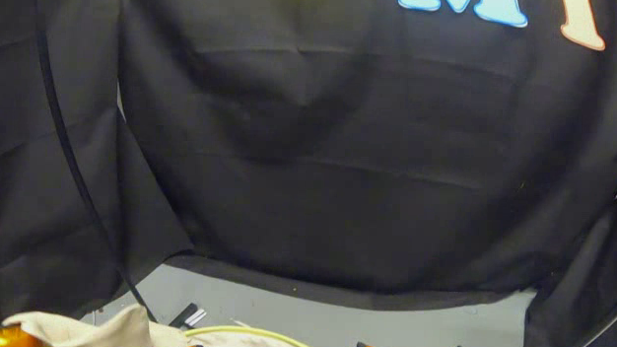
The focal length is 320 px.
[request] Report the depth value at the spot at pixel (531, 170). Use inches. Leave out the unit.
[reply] 28.9
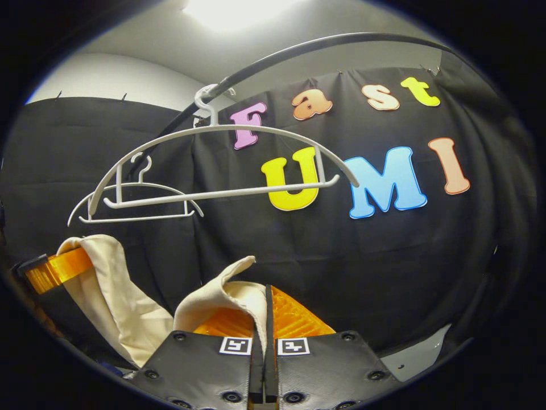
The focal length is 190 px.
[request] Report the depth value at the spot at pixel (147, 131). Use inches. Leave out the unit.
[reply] 34.2
